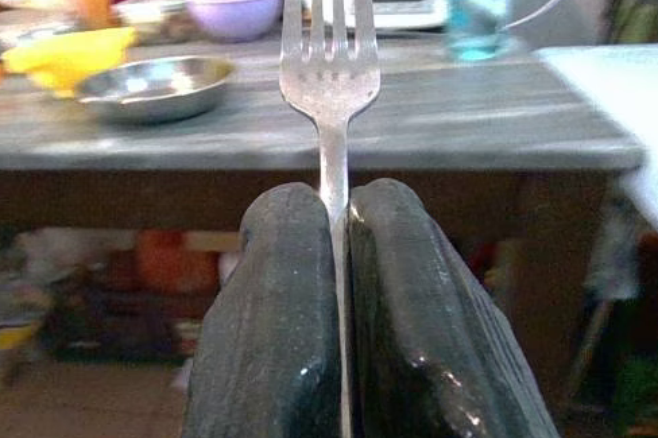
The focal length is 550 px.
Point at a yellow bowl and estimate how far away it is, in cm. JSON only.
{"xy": [57, 62], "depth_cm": 56.3}
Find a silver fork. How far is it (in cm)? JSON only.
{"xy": [333, 84], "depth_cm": 12.4}
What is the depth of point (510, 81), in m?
0.565
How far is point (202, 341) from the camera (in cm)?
6.6
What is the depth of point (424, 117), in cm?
48.1
